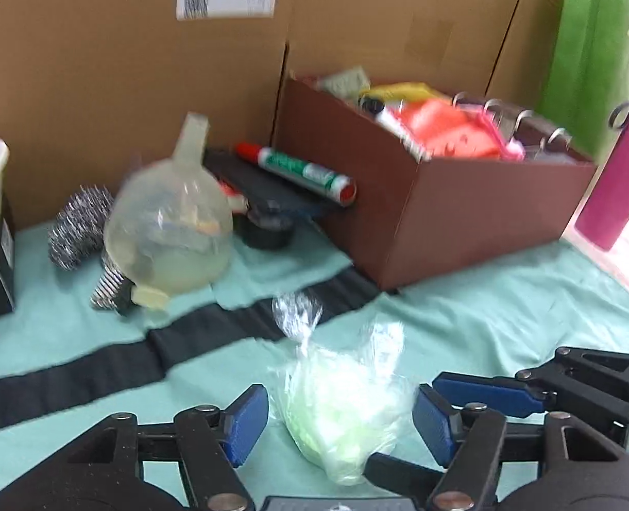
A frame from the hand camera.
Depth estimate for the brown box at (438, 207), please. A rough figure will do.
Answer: Roughly 9 in
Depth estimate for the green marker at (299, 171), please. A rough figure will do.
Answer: Roughly 11 in
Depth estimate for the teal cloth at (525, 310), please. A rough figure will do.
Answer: Roughly 10 in
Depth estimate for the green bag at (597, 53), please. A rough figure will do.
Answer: Roughly 14 in
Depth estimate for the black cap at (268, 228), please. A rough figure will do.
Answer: Roughly 10 in
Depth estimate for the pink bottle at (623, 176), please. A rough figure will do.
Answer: Roughly 13 in
